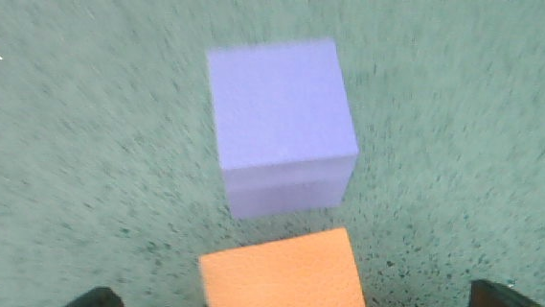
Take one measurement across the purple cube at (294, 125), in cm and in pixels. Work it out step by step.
Physical size ≈ 5.9 cm
Endpoints: (217, 135), (351, 119)
Apparent size = √((351 - 217)² + (135 - 119)²) = 135 px
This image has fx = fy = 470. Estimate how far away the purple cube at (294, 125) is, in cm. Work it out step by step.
Distance from the camera = focal length · physical size / apparent size = 470 · 5.9 / 135 = 20.5 cm
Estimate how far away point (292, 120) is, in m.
0.205
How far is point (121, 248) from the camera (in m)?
0.243
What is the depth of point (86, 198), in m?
0.252
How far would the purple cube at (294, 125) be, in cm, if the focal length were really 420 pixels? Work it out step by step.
Distance from the camera = focal length · physical size / apparent size = 420 · 5.9 / 135 = 18.4 cm
